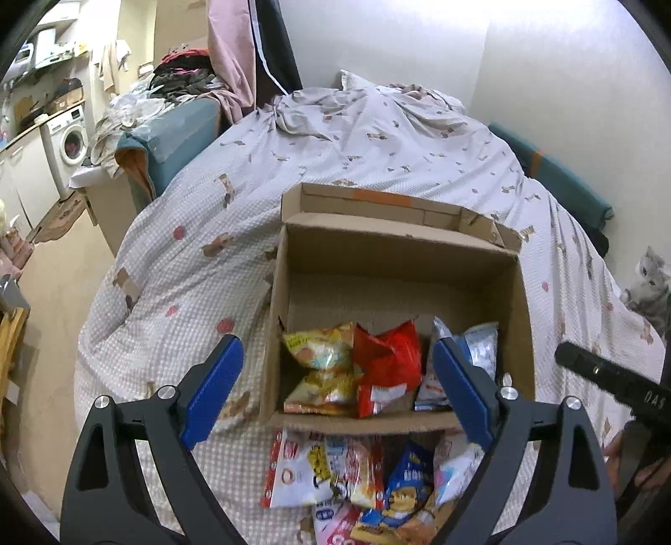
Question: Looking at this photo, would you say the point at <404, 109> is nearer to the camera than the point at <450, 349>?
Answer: Nope

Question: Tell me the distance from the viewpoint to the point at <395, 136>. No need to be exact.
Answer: It's 87 cm away.

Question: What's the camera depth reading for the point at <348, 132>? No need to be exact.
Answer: 87 cm, roughly.

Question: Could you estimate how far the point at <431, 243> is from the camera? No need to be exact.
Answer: 25 cm, roughly.

